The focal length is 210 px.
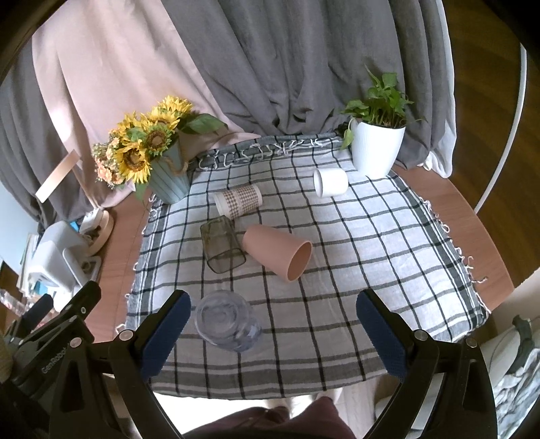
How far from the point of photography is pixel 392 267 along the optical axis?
32.9 centimetres

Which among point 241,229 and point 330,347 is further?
point 241,229

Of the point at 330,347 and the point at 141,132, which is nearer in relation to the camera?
the point at 330,347

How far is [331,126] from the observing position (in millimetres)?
559

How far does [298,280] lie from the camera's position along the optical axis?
13.69 inches

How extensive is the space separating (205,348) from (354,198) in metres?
0.428

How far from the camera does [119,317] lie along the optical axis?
337mm

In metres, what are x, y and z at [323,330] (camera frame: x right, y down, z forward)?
(0.077, 0.151, 0.287)

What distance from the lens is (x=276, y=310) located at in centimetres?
32.0

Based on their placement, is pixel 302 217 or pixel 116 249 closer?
pixel 302 217

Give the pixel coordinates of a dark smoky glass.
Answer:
[221, 248]

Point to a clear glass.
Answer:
[228,321]

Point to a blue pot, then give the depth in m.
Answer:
(169,182), 0.471 m

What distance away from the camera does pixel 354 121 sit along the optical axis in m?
0.400

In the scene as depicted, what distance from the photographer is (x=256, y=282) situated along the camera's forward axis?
1.168 feet

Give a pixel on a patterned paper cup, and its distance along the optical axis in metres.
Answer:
(238, 204), 0.418 metres

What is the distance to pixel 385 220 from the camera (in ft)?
1.297

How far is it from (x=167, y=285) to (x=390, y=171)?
610 millimetres

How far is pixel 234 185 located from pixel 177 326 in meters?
0.466

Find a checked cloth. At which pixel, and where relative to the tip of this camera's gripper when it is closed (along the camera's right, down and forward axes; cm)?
(338, 304), offset (10.4, 8.0, 18.0)

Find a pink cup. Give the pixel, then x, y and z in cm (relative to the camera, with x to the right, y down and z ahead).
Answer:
(277,252), at (0.7, 3.1, 31.6)

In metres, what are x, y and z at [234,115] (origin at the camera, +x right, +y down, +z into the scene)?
(-0.118, -0.358, 0.561)

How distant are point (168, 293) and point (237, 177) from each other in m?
0.349
